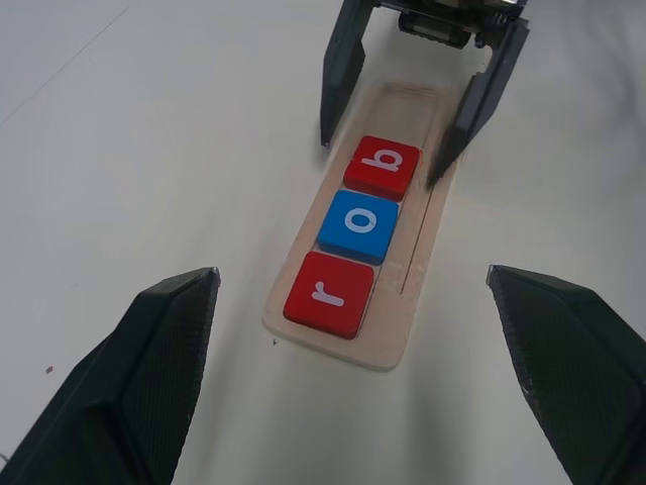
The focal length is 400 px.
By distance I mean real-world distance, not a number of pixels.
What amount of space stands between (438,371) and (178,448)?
0.109 m

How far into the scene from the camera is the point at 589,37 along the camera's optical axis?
25.7cm

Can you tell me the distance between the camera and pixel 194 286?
88 millimetres

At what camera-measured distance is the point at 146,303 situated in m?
0.075

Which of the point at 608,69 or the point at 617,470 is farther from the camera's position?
the point at 608,69

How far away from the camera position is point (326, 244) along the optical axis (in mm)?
178

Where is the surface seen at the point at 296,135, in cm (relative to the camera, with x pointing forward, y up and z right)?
(22.3, 6.0, -1.5)

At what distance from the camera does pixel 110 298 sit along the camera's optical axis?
180 mm

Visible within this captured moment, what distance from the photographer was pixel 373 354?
0.157 m

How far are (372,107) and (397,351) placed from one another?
14.4 cm

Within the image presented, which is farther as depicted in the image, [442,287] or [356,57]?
[356,57]

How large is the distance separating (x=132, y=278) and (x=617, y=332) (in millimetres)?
181

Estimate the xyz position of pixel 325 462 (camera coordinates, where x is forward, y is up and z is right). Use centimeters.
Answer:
(14.2, -7.8, 0.1)

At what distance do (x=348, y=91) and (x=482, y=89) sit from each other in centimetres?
6.9

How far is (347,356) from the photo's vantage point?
0.158 metres

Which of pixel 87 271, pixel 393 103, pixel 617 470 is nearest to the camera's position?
pixel 617 470

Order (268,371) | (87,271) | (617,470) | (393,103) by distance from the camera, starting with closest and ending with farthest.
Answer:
(617,470)
(268,371)
(87,271)
(393,103)

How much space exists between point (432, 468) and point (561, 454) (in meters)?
0.076

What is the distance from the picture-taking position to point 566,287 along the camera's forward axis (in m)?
0.080

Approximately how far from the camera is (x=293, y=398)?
0.153 meters

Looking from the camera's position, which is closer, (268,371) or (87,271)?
(268,371)

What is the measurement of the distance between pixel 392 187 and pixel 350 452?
11.6 centimetres

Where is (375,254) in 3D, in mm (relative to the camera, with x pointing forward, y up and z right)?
(174, -4, 23)
